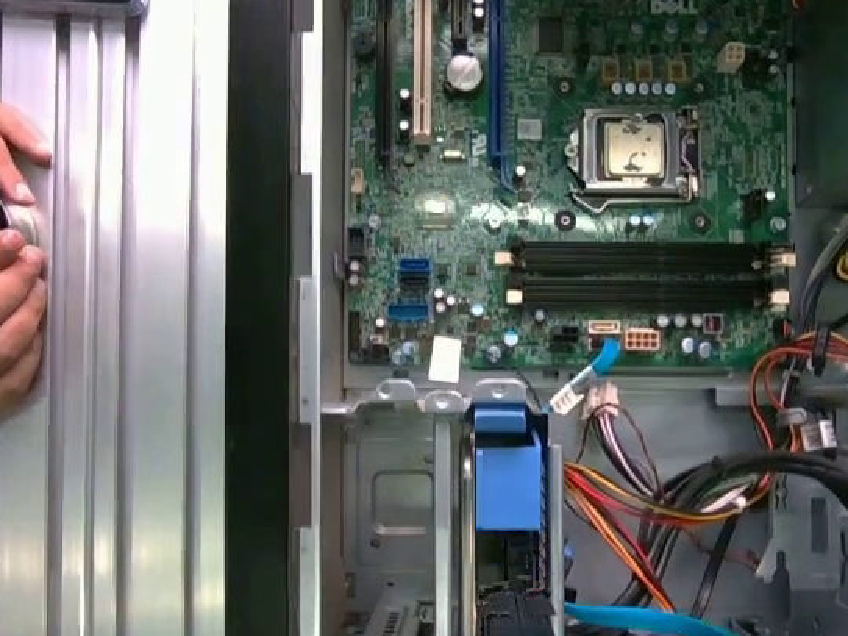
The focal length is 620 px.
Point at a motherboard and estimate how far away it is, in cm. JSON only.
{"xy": [567, 175], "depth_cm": 34.6}
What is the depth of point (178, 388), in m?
0.36
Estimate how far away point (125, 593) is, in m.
0.36
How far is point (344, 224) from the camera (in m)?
0.34
